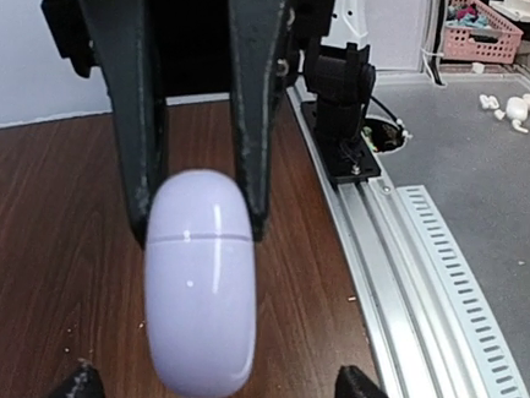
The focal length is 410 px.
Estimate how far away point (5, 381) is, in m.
0.318
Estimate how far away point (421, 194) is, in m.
0.459
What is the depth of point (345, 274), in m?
0.386
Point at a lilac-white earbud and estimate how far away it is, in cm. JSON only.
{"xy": [201, 312], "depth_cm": 6.5}
